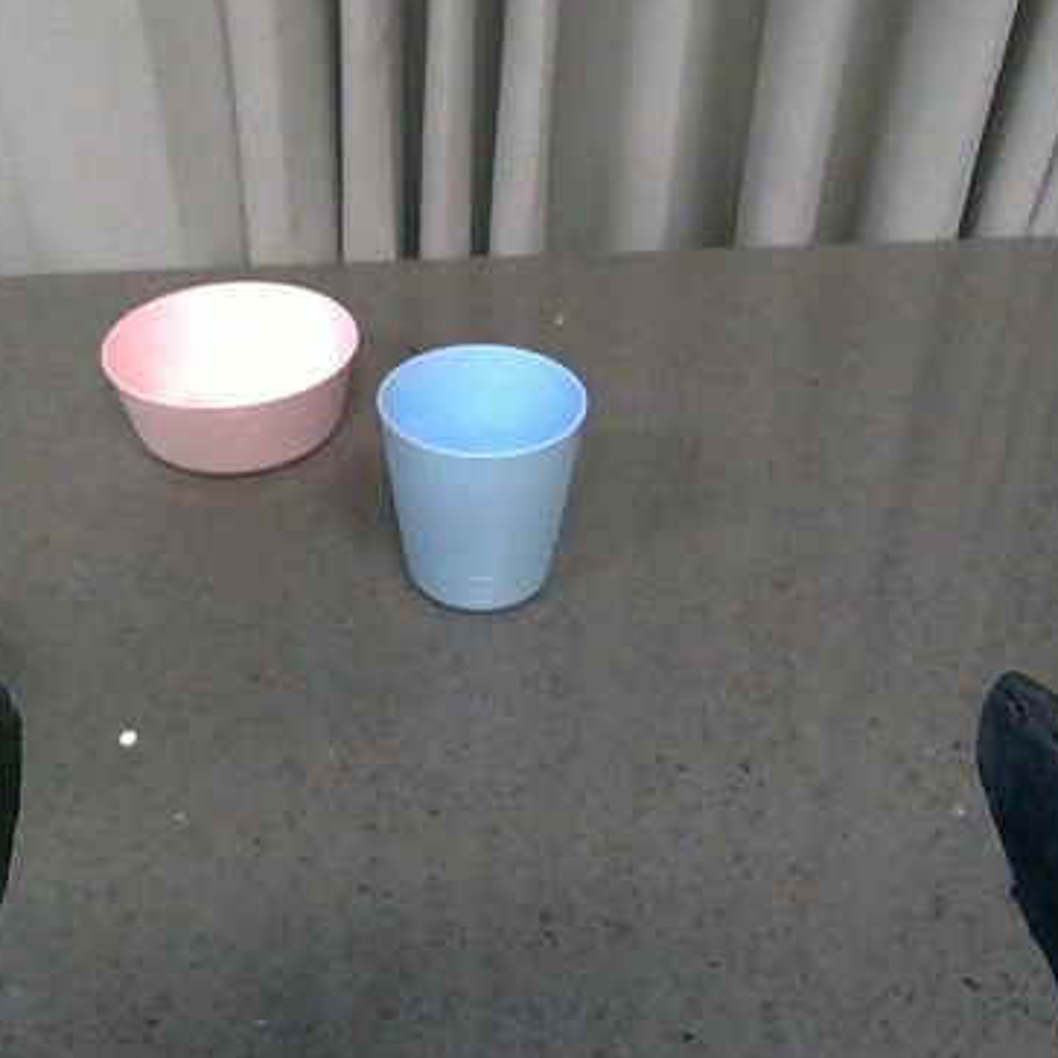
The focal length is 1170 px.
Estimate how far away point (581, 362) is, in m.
0.612
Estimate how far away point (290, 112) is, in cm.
65.8
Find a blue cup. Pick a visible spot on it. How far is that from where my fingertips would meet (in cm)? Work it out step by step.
Where the fingertips would meet: at (491, 711), depth ≈ 10.0 cm
Blue cup: at (479, 421), depth ≈ 46.6 cm
Forward = object depth - fingertip depth = 46.6 - 10.0 = 36.6 cm
Right of the fingertips ≈ 2.4 cm
Down from the fingertips ≈ -3.4 cm
Distance = √(forward² + right² + down²) = √(36.6² + 2.4² + (-3.4)²) = 36.8 cm
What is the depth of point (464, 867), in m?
0.351
